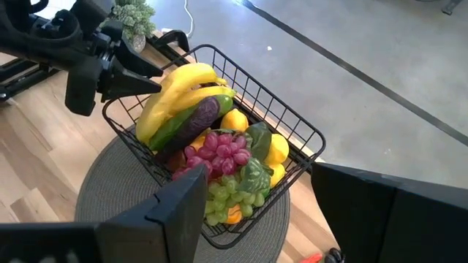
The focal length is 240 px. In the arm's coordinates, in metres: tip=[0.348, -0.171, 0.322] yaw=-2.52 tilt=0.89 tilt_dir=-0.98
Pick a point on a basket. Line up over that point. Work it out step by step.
Basket: at (212, 146)
Where the gripper would land: (242, 233)
Gap right in the image: about -0.042 m
Gap up in the image: about 0.111 m
Image right, in the arm's axes = (cos(yaw), sin(yaw)) = (cos(-2.52), sin(-2.52)) = (-0.813, -0.582)
Image up, in the arm's axes = (-sin(yaw), cos(yaw)) = (0.582, -0.813)
Move = gap right * image right + gap up * image up = -0.042 * (-0.813, -0.582) + 0.111 * (0.582, -0.813) = (0.099, -0.066) m
Target = tip + move = (0.348, -0.171) + (0.099, -0.066) = (0.447, -0.237) m
Length of the move = sqrt(0.099^2 + (-0.066)^2) = 0.119 m
Already lined up (within 0.02 m)? 0.119 >= 0.02, so no
